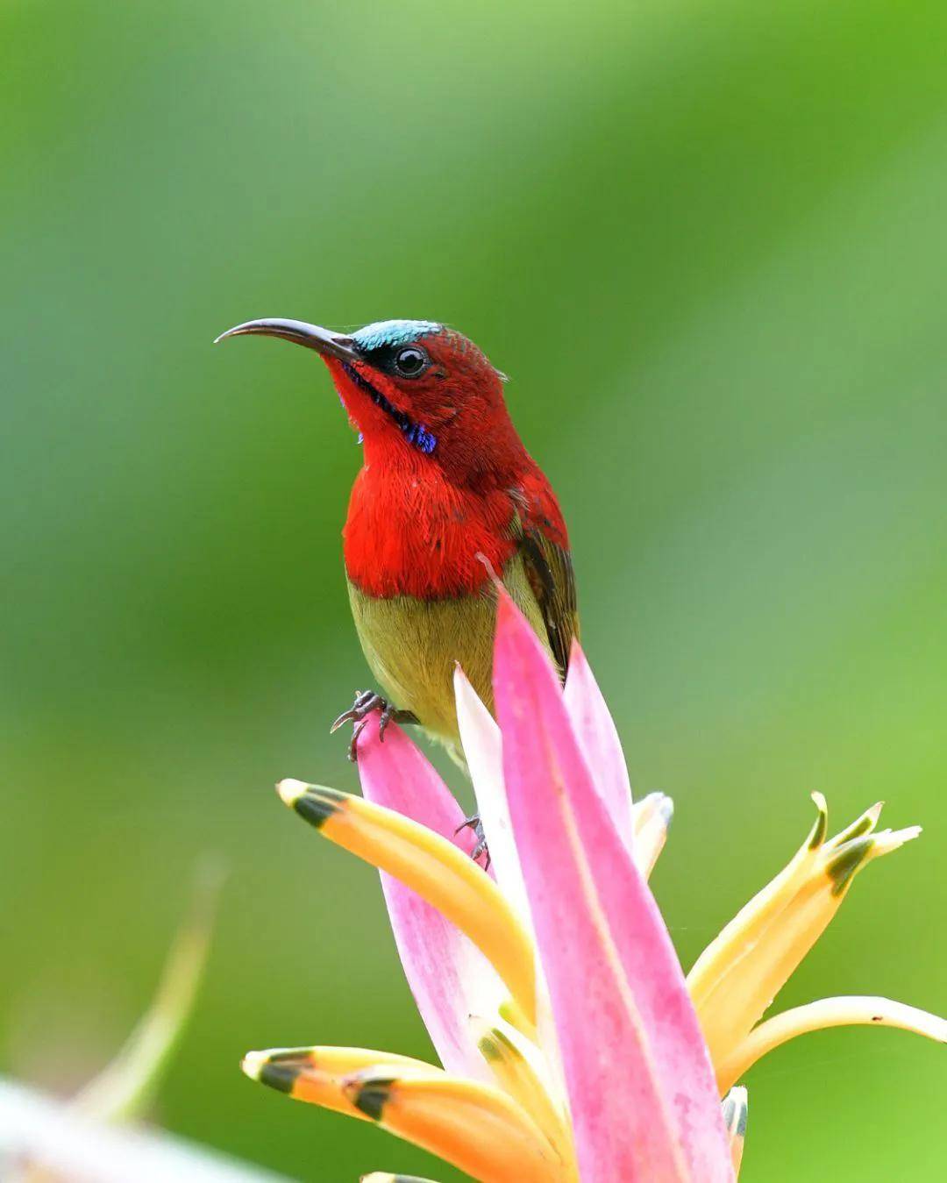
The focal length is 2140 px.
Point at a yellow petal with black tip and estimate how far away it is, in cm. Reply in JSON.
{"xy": [781, 928], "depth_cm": 24.4}
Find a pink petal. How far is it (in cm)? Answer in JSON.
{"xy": [423, 924], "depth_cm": 25.6}
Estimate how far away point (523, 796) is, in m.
0.216
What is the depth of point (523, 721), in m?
0.215
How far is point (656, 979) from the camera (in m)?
0.219
